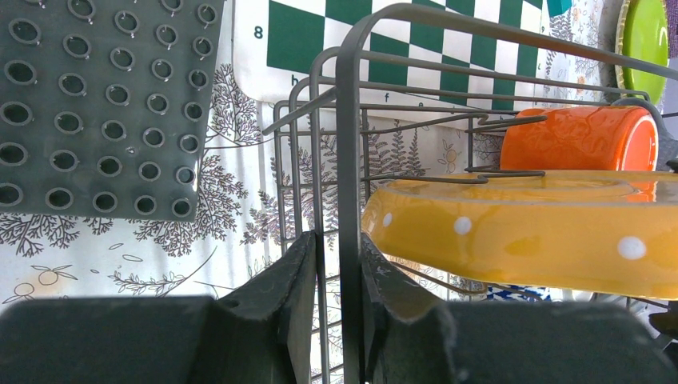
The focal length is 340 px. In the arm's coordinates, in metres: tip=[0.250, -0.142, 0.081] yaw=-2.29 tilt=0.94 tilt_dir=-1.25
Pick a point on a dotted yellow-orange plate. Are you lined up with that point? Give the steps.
Dotted yellow-orange plate: at (572, 230)
Where the gripper would land if lowered straight down: (268, 215)
Gap right in the picture ≈ 0.041 m
Gap up in the picture ≈ 0.012 m (measured parallel to the ground, though from here the point appears below the landing spot)
Picture right, in the arm's axes = (cos(yaw), sin(yaw)) = (cos(-2.29), sin(-2.29)) = (-0.659, -0.752)
Picture up, in the arm's axes = (-sin(yaw), cos(yaw)) = (0.752, -0.659)
Move = gap right × picture right + gap up × picture up = 0.041 × (-0.659, -0.752) + 0.012 × (0.752, -0.659) = (-0.018, -0.039) m
Target = tip + move = (0.250, -0.142) + (-0.018, -0.039) = (0.232, -0.181) m
Distance to move = √((-0.018)² + (-0.039)²) = 0.043 m
Lined up (within 0.02 m)? 0.043 ≥ 0.02, so no
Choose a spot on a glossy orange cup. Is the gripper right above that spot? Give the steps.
Glossy orange cup: at (589, 138)
Where the gripper would land if lowered straight down: (268, 215)
Gap right in the picture ≈ 0.215 m
Gap up in the picture ≈ 0.051 m
Picture right, in the arm's axes = (cos(yaw), sin(yaw)) = (cos(-2.29), sin(-2.29)) = (-0.659, -0.752)
Picture up, in the arm's axes = (-sin(yaw), cos(yaw)) = (0.752, -0.659)
Move = gap right × picture right + gap up × picture up = 0.215 × (-0.659, -0.752) + 0.051 × (0.752, -0.659) = (-0.103, -0.195) m
Target = tip + move = (0.250, -0.142) + (-0.103, -0.195) = (0.147, -0.337) m
Distance to move = √((-0.103)² + (-0.195)²) = 0.221 m
Lined up (within 0.02 m)? 0.221 ≥ 0.02, so no
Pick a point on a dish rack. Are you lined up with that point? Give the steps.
Dish rack: at (354, 183)
Where the gripper would land if lowered straight down: (268, 215)
Gap right in the picture ≈ -0.019 m (measured parallel to the ground, though from here the point appears right of the landing spot)
Gap up in the picture ≈ 0.027 m
Picture right, in the arm's axes = (cos(yaw), sin(yaw)) = (cos(-2.29), sin(-2.29)) = (-0.659, -0.752)
Picture up, in the arm's axes = (-sin(yaw), cos(yaw)) = (0.752, -0.659)
Move = gap right × picture right + gap up × picture up = -0.019 × (-0.659, -0.752) + 0.027 × (0.752, -0.659) = (0.033, -0.004) m
Target = tip + move = (0.250, -0.142) + (0.033, -0.004) = (0.283, -0.146) m
Distance to move = √(0.033² + (-0.004)²) = 0.033 m
Lined up (within 0.02 m)? 0.033 ≥ 0.02, so no
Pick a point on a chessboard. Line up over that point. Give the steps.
Chessboard: at (285, 30)
Where the gripper would land if lowered straight down: (268, 215)
Gap right in the picture ≈ 0.010 m
Gap up in the picture ≈ 0.110 m
Picture right, in the arm's axes = (cos(yaw), sin(yaw)) = (cos(-2.29), sin(-2.29)) = (-0.659, -0.752)
Picture up, in the arm's axes = (-sin(yaw), cos(yaw)) = (0.752, -0.659)
Move = gap right × picture right + gap up × picture up = 0.010 × (-0.659, -0.752) + 0.110 × (0.752, -0.659) = (0.076, -0.080) m
Target = tip + move = (0.250, -0.142) + (0.076, -0.080) = (0.326, -0.222) m
Distance to move = √(0.076² + (-0.080)²) = 0.110 m
Lined up before moving (within 0.02 m)? 0.110 ≥ 0.02, so no
